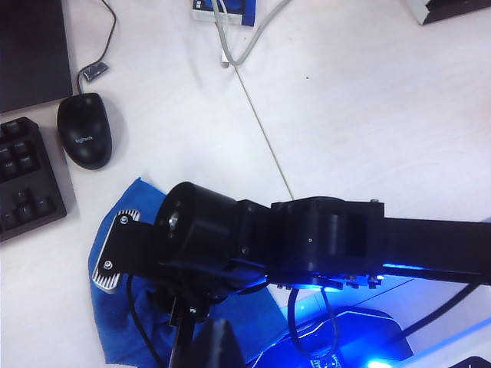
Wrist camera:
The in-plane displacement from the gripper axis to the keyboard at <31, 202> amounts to 258 mm left and 143 mm down.
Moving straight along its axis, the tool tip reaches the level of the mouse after 357 mm.
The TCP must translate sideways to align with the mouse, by 207 mm left.
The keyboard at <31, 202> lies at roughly 421 mm from the camera.
